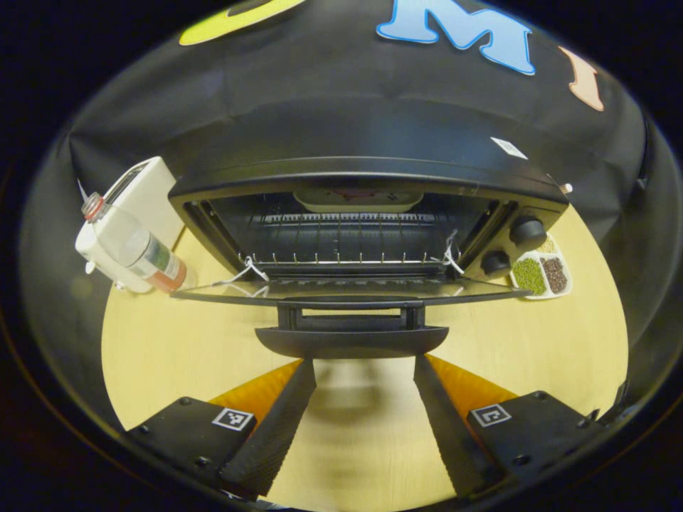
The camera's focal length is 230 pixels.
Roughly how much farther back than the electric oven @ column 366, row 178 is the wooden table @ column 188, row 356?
The gap is 0.102 m.
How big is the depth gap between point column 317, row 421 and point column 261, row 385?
Point column 317, row 421 is 0.083 m farther back.
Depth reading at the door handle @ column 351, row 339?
Maybe 0.111 m.
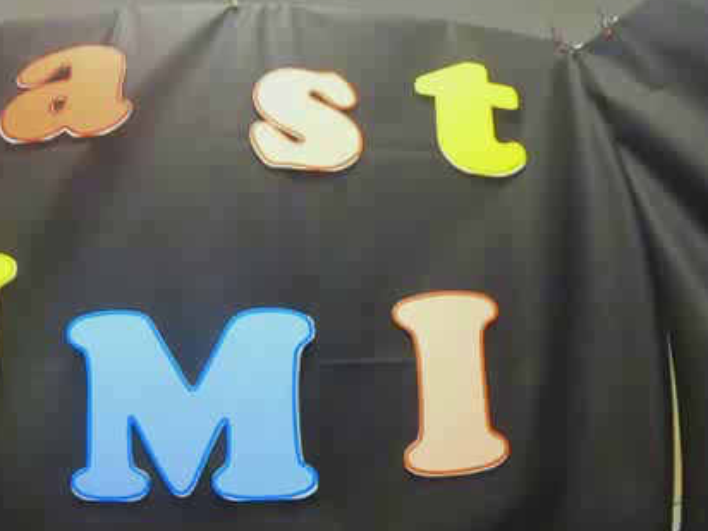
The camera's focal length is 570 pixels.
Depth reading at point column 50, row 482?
Maybe 0.602 m.
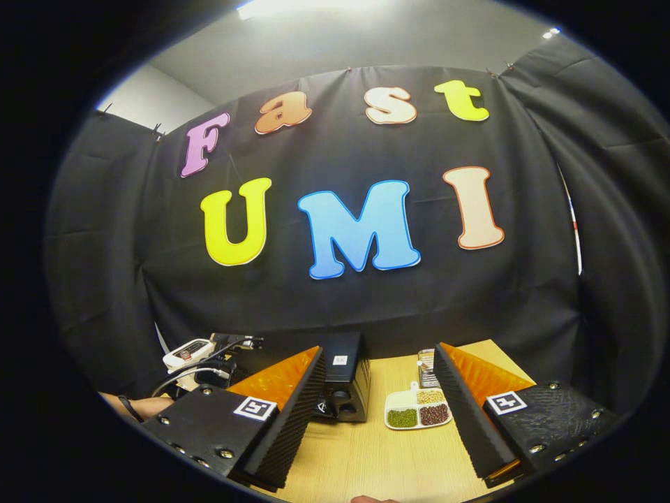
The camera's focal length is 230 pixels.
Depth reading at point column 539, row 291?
Maybe 0.507 m.
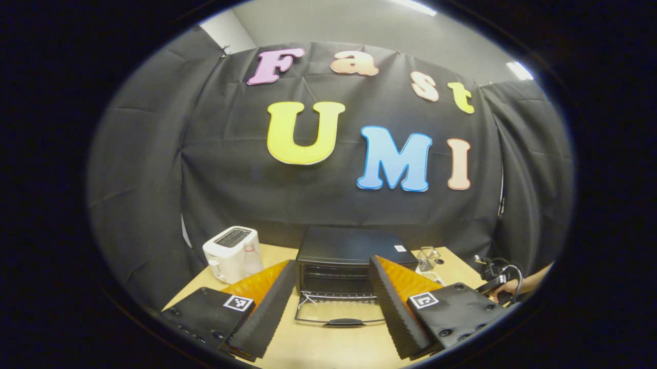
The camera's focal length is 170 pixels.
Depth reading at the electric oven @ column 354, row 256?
Maybe 0.401 m.
